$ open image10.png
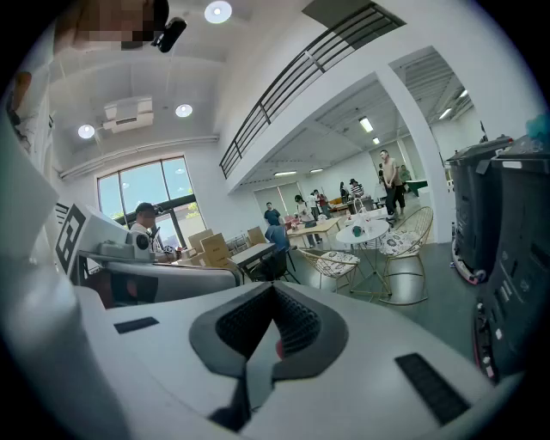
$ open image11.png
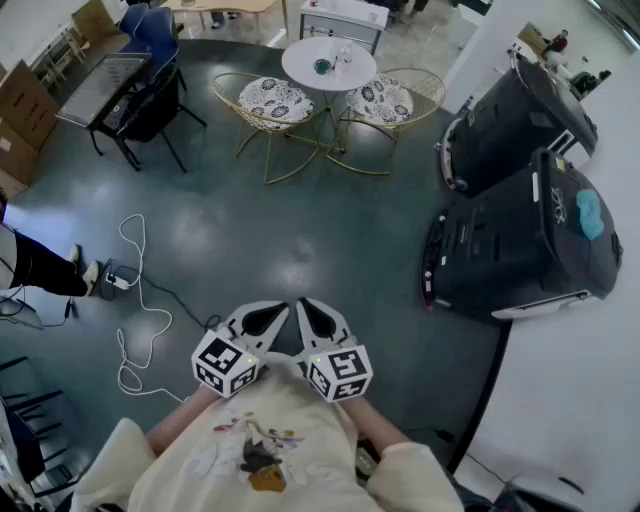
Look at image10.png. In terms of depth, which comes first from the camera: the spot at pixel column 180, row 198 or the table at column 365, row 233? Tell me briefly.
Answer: The table at column 365, row 233 is nearer the lens.
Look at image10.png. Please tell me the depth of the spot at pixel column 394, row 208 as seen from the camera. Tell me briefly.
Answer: Approximately 8.7 feet.
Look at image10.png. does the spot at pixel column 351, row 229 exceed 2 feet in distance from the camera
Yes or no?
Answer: yes
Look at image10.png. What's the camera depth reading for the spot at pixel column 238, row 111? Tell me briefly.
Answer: It's about 9.8 feet away.
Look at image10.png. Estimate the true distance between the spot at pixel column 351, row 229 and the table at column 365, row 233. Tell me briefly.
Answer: Somewhere around 0.7 feet.
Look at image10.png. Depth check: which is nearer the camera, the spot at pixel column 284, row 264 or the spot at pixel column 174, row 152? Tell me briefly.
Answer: I'd say the spot at pixel column 284, row 264.
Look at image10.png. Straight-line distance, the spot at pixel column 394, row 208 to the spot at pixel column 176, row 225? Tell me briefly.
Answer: Straight line: 20.4 feet.
